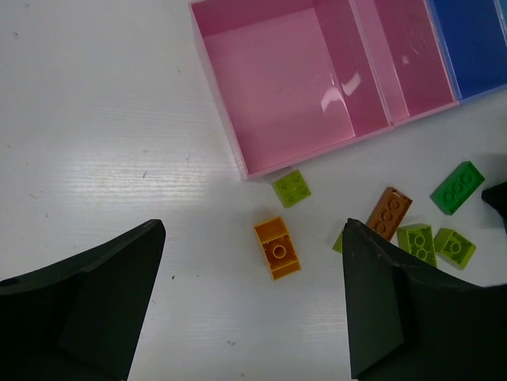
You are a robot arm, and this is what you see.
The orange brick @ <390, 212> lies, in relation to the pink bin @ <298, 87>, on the right side of it in the image.
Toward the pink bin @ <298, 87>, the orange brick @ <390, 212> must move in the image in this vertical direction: up.
